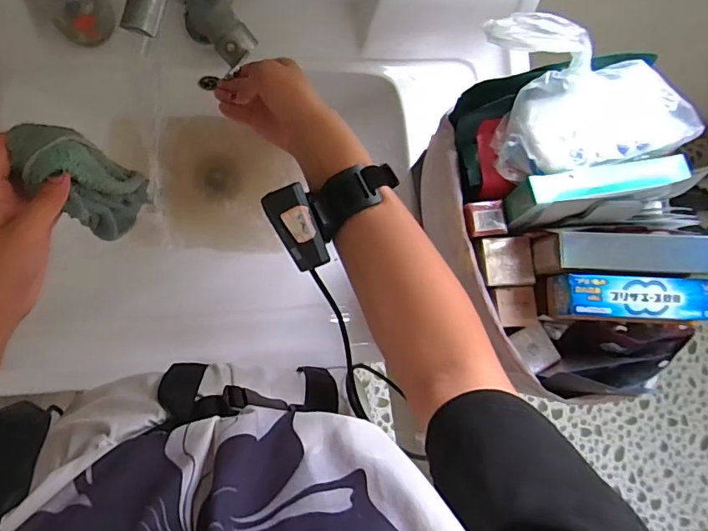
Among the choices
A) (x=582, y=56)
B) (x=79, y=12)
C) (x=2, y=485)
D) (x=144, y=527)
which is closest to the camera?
(x=144, y=527)

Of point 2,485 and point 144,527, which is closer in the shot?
point 144,527

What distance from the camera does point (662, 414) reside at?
5.543 ft

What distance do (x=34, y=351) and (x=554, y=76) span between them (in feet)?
1.825

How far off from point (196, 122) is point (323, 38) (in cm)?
20.9

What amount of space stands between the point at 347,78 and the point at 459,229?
0.304m

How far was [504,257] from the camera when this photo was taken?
0.432 meters

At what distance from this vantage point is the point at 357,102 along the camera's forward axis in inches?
24.89

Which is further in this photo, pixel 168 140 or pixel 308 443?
pixel 168 140

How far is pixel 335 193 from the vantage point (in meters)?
0.383

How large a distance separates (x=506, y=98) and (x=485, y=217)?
0.098 meters

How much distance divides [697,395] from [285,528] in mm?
1876

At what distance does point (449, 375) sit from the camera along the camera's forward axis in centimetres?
34.0

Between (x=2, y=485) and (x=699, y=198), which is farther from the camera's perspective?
(x=699, y=198)

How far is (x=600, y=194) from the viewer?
377 millimetres

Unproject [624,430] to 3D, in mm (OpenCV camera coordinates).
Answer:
(824, 499, 1663)

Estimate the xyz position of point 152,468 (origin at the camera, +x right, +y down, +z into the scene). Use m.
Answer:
(-0.123, 0.121, 0.293)

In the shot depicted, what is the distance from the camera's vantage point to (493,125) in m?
0.420

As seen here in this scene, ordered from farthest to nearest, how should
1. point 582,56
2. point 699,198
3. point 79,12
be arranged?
point 699,198 > point 79,12 > point 582,56

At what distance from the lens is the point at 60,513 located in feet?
0.815

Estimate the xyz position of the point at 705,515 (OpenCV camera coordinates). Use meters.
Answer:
(1.090, 0.773, 1.736)

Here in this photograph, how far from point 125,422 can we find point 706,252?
1.503 feet

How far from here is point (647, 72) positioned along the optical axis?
0.391 m
